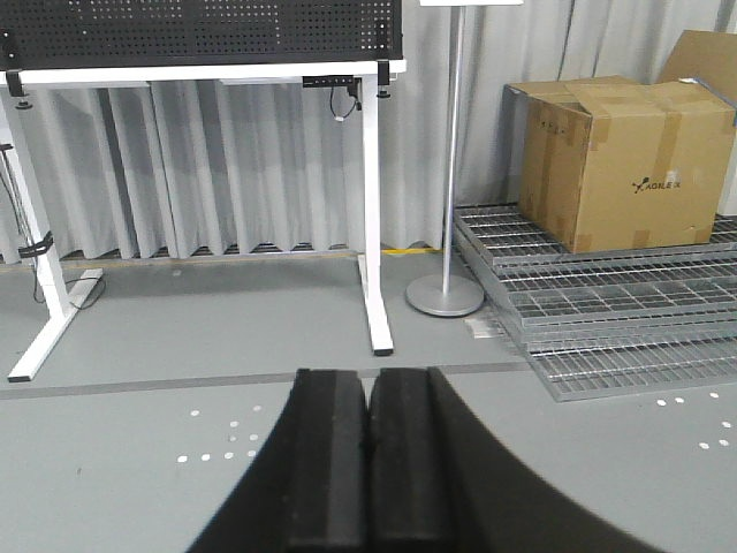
The estimated depth of point (440, 171) from the camera is 2.25 m.
In the real scene, point (440, 171) and point (159, 194) are separated by 1.08 m, point to point.
Measured from the camera, the closer of point (136, 245) and point (235, 310) is point (235, 310).
